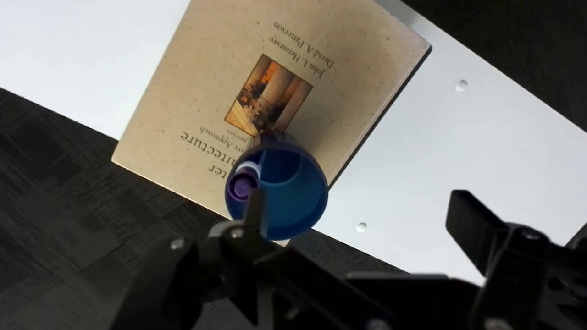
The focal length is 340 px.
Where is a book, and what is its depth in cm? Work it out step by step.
Position in the image: (298, 67)
Endpoints: (169, 43), (362, 141)
Size in pixels = sqrt((362 - 169)**2 + (141 - 43)**2) = 216 px
True size ~ 19.0 cm
Distance from the camera = focal length * true size / size in pixels = 340 * 19.0 / 216 = 29.9 cm
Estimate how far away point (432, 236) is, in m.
0.488
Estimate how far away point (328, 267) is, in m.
1.260
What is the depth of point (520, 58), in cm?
102.8
